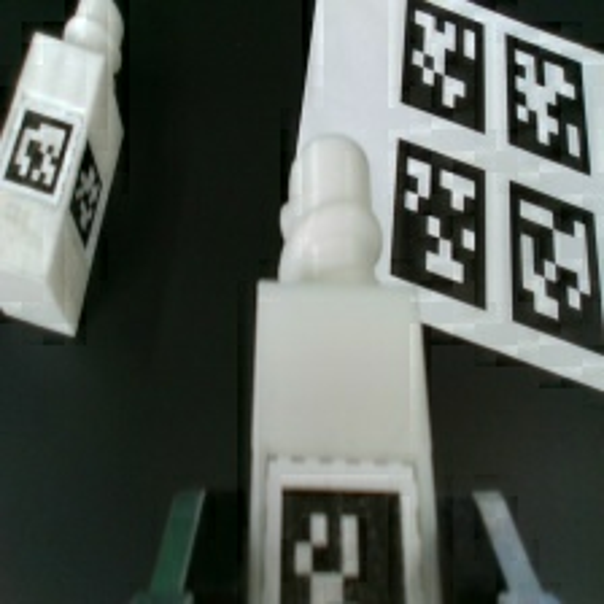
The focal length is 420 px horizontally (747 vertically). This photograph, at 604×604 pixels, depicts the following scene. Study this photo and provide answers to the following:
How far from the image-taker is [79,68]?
18.1 cm

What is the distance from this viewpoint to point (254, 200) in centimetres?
21.0

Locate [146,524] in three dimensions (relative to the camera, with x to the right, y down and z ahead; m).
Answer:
(-0.063, 0.050, 0.168)

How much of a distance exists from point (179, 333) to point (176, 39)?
9.7 cm

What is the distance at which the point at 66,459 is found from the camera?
171mm

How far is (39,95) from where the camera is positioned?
0.176 metres

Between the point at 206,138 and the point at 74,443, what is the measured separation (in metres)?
0.099

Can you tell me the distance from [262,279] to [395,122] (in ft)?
0.297

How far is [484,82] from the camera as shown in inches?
9.74

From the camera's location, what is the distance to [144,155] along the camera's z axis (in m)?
0.210

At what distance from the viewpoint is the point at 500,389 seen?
0.657 feet

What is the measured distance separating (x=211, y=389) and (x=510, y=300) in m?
0.147

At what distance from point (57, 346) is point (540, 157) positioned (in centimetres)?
24.9

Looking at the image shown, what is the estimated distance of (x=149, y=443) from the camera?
17.6 centimetres

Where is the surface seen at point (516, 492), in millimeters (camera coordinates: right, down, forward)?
(93, 48, 189)

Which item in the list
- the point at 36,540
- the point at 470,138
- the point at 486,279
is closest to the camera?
the point at 36,540

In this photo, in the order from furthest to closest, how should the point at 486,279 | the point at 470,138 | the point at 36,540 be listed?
1. the point at 470,138
2. the point at 486,279
3. the point at 36,540

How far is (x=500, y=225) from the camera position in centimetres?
22.4

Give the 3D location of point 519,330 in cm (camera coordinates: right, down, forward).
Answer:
(10.4, 0.9, 20.9)

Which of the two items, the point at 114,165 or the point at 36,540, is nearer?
the point at 36,540

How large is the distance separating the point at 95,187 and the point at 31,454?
0.067 m

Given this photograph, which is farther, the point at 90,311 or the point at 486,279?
the point at 486,279

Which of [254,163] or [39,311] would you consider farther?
[254,163]
